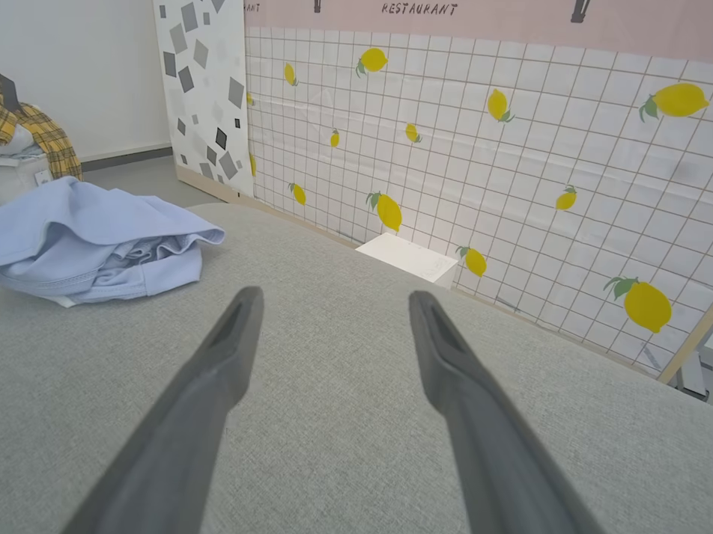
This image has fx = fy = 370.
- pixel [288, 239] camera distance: 49.9 cm
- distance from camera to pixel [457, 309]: 39.9 cm
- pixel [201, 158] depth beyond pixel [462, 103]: 66.0 cm
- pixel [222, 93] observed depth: 123.3 cm
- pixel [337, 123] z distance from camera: 100.9 cm
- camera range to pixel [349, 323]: 34.9 cm
